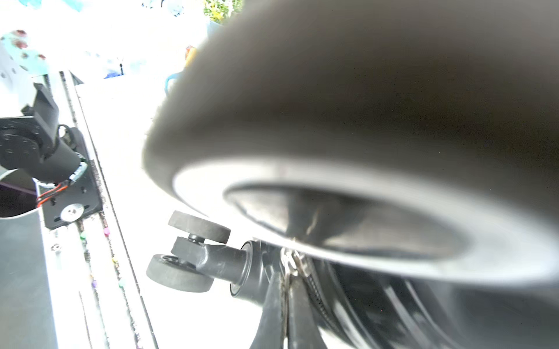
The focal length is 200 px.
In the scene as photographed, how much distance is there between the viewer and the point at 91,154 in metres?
0.39

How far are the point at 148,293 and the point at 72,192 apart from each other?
0.21m

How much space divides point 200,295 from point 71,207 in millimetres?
252

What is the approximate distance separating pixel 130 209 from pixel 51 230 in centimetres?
10.5

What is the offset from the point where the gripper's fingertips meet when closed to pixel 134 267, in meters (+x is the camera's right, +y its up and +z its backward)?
(-0.226, -0.085, -0.206)

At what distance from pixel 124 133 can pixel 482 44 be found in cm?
54.2

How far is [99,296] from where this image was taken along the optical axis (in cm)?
27.5

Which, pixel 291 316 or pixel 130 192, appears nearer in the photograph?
pixel 291 316

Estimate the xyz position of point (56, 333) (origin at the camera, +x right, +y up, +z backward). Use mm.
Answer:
(-285, -190, -248)

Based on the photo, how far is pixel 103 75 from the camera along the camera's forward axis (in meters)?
0.51

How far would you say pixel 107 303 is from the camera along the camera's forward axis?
272 mm

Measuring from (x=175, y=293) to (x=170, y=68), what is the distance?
54.7 cm

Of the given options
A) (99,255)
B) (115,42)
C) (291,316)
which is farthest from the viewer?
(115,42)

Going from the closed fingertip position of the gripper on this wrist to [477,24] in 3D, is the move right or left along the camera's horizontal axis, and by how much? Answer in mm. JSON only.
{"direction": "right", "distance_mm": 44}

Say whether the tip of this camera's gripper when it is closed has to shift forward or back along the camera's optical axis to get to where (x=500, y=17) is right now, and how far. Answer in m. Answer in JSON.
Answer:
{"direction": "back", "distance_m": 0.053}

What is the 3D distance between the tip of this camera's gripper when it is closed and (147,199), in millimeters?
360

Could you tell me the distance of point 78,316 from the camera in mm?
259

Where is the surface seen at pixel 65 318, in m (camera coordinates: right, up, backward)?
(-0.283, -0.178, -0.256)

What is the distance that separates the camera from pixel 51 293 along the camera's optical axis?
268 millimetres

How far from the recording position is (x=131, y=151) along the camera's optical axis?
40.2 cm

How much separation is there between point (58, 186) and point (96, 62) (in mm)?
381

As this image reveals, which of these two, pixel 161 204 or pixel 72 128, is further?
pixel 72 128

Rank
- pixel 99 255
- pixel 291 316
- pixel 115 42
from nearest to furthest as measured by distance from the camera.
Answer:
1. pixel 291 316
2. pixel 99 255
3. pixel 115 42

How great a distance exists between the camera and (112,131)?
0.42m

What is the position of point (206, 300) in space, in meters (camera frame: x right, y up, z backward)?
(-0.111, -0.178, -0.292)

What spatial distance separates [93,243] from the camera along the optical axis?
30.8 cm

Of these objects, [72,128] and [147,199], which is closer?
[147,199]
